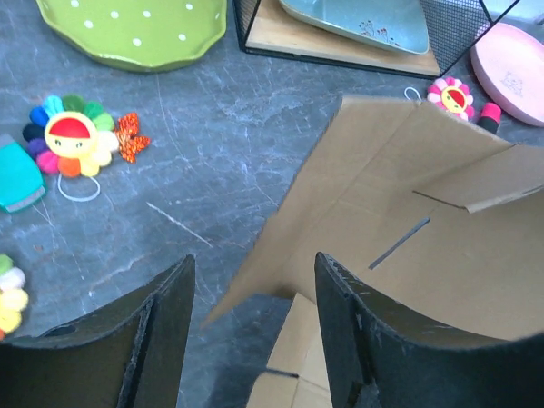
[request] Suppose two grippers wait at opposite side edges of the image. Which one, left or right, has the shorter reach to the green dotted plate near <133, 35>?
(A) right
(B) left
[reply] (B)
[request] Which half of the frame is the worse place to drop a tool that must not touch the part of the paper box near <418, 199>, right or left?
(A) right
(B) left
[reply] (A)
